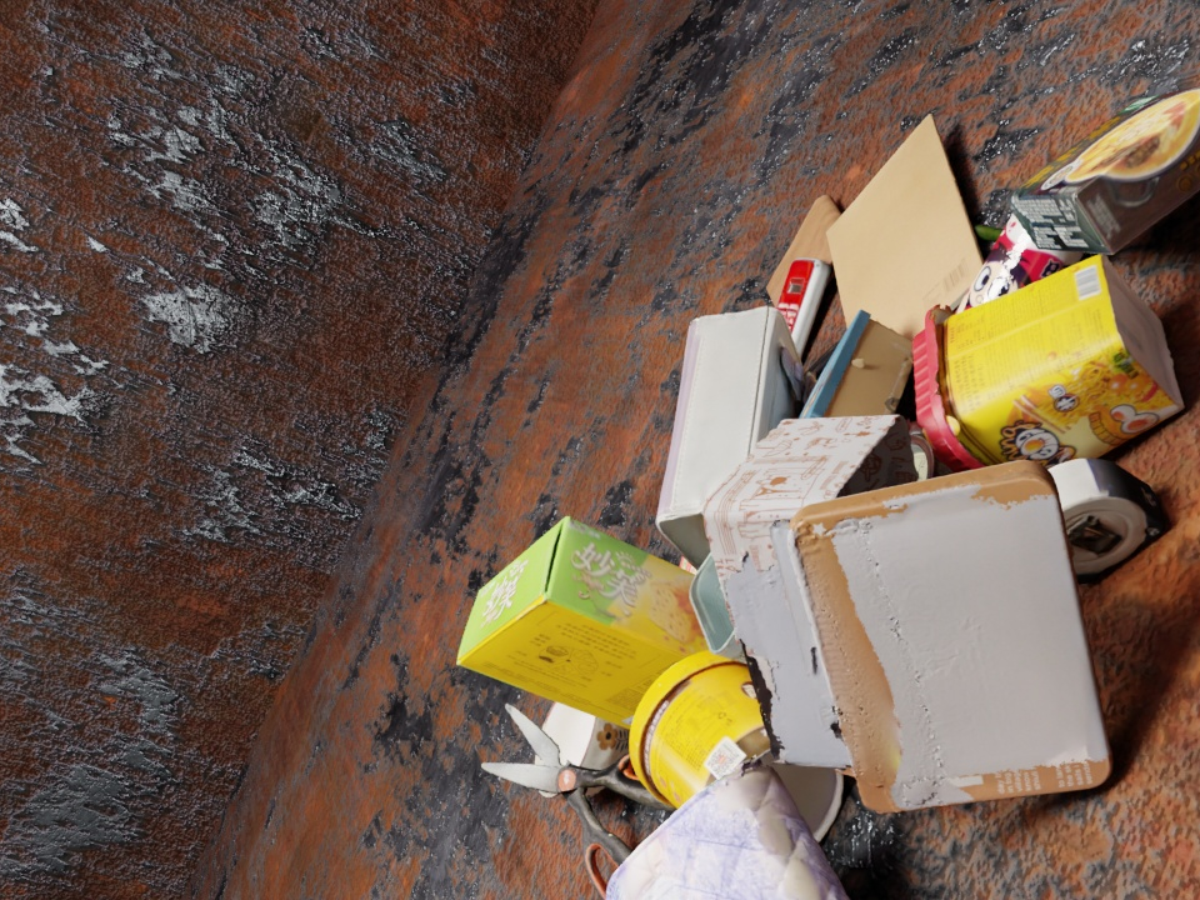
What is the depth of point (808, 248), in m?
1.113
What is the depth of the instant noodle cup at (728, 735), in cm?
77.1
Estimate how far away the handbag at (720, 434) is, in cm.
91.9
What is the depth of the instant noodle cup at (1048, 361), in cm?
67.5
